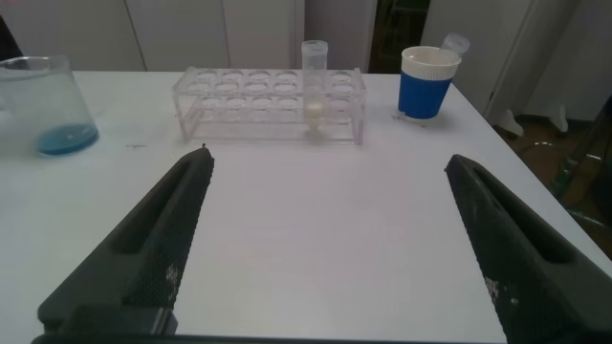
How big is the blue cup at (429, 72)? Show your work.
Physical span ≈ 10.3 cm
Endpoints: (426, 118), (431, 47)
Apparent span = sqrt((431 - 426)^2 + (118 - 47)^2) = 71 px
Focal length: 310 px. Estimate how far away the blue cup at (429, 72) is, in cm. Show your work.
Distance from the camera = focal length * physical span / apparent span = 310 * 10.3 / 71 = 45.0 cm
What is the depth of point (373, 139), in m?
0.422
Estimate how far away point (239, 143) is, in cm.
41.1
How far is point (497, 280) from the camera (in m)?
0.088
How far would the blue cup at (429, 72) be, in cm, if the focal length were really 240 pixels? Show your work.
Distance from the camera = focal length * physical span / apparent span = 240 * 10.3 / 71 = 34.8 cm
